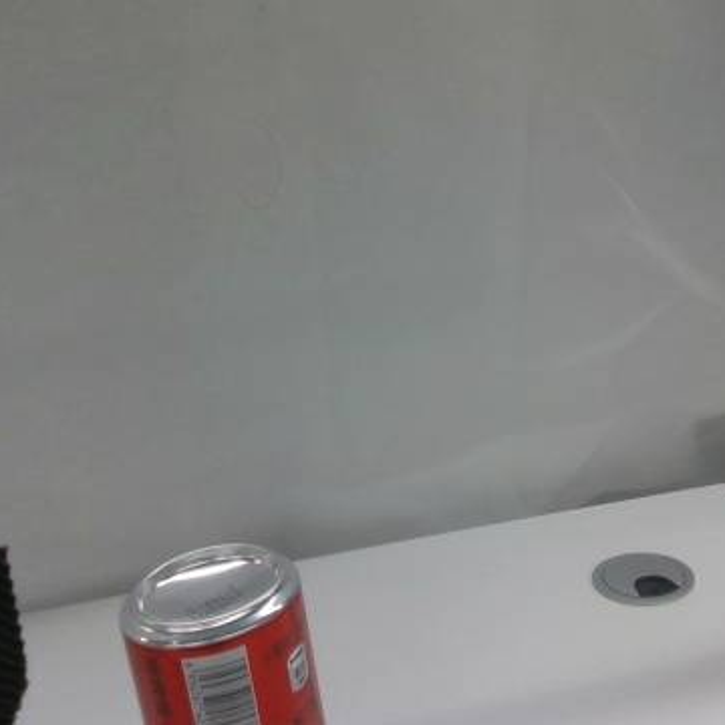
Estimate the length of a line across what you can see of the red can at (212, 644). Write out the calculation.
Real span ≈ 5.4 cm
Edges: (129, 659), (308, 628)
Span in the image = √((308 − 129)² + (659 − 628)²) = 182 px
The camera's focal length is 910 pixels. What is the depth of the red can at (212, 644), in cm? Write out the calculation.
Depth = focal length × real span ÷ span in the image = 910 × 5.4 ÷ 182 = 27.0 cm
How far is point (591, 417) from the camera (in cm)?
66.5
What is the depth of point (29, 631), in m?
0.572
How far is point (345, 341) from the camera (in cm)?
60.8
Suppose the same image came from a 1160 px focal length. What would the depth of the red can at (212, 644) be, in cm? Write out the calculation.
Depth = focal length × real span ÷ span in the image = 1160 × 5.4 ÷ 182 = 34.4 cm
